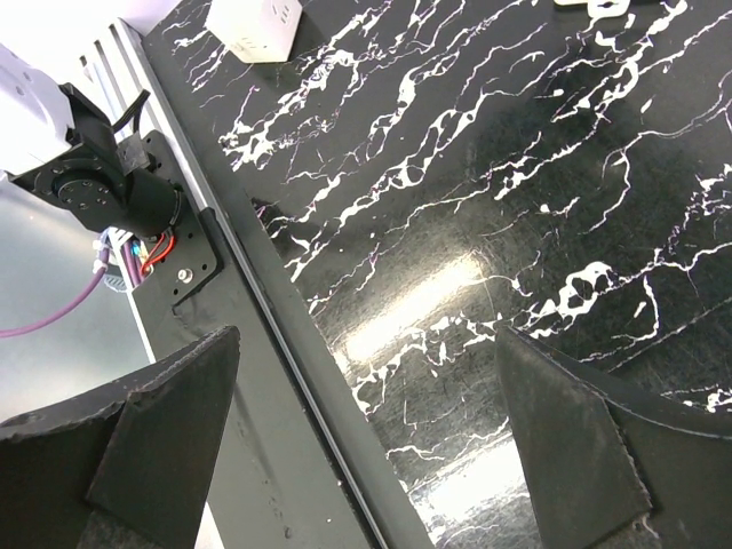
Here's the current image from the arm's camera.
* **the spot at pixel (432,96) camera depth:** 371 mm
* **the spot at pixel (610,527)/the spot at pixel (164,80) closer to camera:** the spot at pixel (610,527)
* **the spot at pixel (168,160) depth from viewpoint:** 468 mm
